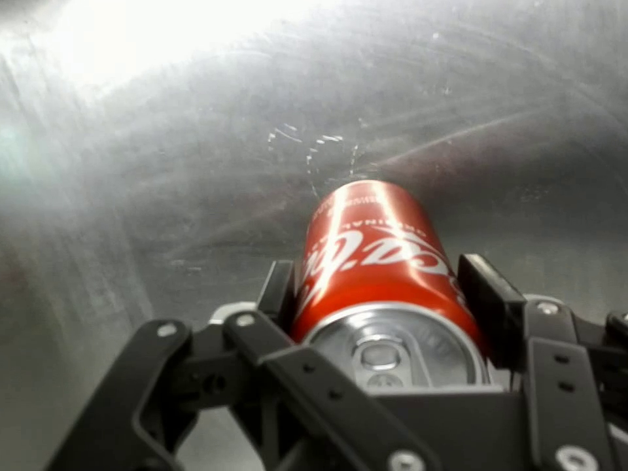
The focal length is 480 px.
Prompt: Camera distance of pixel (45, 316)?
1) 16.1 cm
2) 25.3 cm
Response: 2

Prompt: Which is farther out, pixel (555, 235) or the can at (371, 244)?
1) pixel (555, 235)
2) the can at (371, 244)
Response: 1

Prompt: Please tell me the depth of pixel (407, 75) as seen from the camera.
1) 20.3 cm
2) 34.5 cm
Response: 1

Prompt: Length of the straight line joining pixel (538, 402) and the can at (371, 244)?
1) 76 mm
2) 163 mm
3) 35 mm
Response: 1

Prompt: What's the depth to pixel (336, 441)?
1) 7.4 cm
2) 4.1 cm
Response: 1

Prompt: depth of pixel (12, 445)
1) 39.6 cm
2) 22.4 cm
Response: 2

